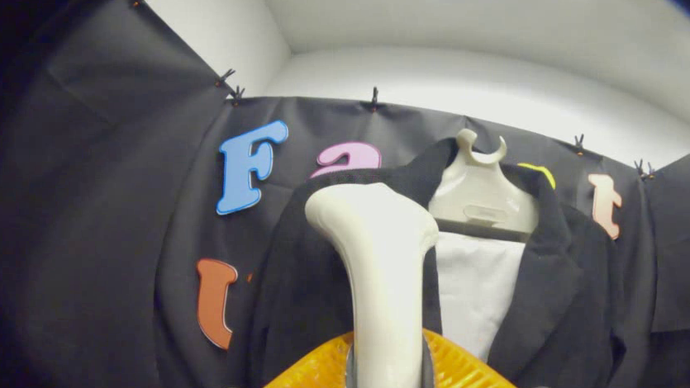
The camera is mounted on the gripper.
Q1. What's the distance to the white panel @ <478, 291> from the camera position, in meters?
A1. Approximately 0.182 m.

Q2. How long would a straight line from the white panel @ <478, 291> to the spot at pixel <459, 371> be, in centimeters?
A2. Approximately 12.3 cm.

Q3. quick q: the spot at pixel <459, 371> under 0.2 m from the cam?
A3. Yep.

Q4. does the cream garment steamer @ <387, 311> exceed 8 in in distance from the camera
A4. Nope.

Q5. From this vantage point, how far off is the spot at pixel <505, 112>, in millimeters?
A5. Approximately 939 mm.

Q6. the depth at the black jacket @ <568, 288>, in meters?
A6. Approximately 0.155 m.

